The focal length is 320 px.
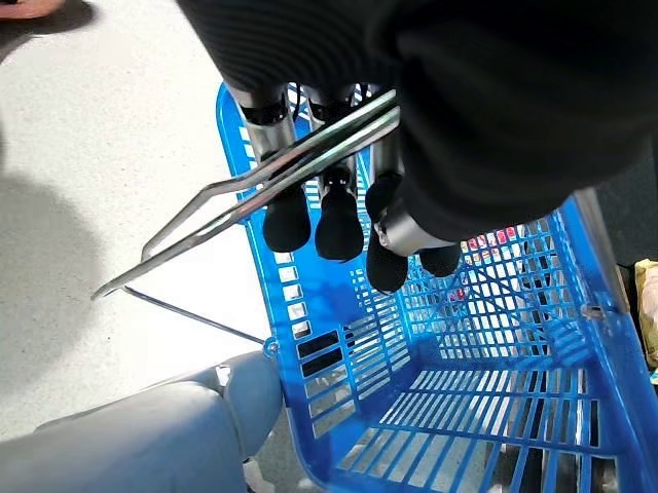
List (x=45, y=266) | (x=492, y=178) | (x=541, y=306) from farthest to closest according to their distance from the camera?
(x=45, y=266)
(x=541, y=306)
(x=492, y=178)

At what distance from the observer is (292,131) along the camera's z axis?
12.7 cm

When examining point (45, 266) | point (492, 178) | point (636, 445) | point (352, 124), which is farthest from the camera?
point (45, 266)

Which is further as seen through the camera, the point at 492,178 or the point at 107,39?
the point at 107,39

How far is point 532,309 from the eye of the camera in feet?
1.157

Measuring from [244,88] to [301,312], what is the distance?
0.243 meters

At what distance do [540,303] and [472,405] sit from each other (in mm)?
135

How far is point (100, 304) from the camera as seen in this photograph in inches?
18.98

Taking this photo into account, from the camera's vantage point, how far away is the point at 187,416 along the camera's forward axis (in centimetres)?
14.3

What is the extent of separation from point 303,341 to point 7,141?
1.844 ft

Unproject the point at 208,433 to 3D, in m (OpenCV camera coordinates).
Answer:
(-0.059, 0.078, 0.149)

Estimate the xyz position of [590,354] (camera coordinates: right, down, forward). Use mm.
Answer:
(238, 84, 301)

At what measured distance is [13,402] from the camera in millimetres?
429

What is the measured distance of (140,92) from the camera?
56.3cm

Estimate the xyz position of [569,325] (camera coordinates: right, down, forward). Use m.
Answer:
(0.236, 0.061, 0.328)

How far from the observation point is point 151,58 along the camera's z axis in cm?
58.1

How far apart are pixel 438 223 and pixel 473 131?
27mm

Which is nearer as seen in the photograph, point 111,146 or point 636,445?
point 636,445

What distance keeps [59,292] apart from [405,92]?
58.7cm

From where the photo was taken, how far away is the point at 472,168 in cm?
6.0

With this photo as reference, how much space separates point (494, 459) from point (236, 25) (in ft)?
0.926

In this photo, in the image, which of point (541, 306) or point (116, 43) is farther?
point (116, 43)

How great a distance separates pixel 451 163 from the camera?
0.061 metres
